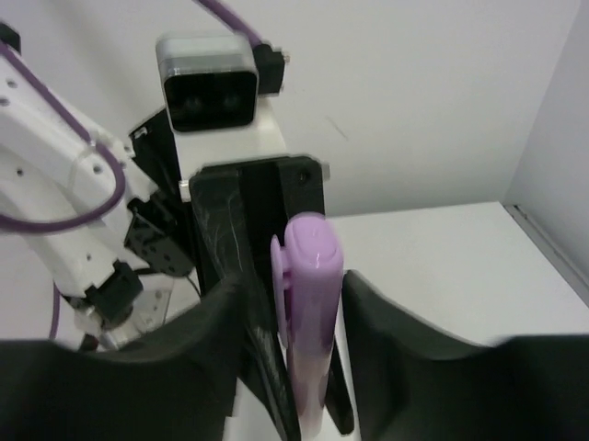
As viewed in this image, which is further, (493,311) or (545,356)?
(493,311)

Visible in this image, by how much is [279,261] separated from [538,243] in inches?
30.97

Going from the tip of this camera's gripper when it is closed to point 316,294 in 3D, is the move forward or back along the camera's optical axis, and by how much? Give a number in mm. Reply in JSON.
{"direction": "back", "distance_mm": 48}

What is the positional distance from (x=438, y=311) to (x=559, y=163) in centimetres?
43.1

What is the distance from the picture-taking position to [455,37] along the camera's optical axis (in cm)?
67.3

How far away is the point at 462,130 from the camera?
799mm

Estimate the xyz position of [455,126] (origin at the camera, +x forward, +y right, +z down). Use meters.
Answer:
(0.791, 0.343, -0.213)

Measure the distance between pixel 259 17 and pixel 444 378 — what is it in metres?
0.702

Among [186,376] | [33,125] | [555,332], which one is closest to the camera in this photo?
[186,376]

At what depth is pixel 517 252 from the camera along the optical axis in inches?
26.65

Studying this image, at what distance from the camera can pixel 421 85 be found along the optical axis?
2.389 ft

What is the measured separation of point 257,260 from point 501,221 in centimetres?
72.6

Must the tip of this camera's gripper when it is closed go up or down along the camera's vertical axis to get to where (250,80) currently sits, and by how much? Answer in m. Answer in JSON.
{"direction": "up", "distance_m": 0.087}

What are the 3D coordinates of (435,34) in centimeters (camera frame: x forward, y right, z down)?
(66.8, 25.5, -35.2)

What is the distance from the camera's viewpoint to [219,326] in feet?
0.311

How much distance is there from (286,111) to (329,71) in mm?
117

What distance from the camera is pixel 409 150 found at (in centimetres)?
82.2

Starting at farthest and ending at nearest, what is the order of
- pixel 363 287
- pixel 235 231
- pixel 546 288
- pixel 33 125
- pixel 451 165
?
1. pixel 451 165
2. pixel 546 288
3. pixel 33 125
4. pixel 235 231
5. pixel 363 287

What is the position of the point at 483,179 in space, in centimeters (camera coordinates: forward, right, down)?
(88.9, 45.6, -10.8)

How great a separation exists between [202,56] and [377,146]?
69.9 centimetres

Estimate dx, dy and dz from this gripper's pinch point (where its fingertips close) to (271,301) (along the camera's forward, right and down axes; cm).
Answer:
(1.1, -1.0, 1.1)

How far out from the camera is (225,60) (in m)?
0.155

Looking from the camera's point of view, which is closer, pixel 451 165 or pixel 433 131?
pixel 433 131

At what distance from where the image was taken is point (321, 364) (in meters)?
0.126

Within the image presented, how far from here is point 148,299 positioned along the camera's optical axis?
61.2 centimetres

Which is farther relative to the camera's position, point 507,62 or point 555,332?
point 507,62

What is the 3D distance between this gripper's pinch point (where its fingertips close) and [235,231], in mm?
35
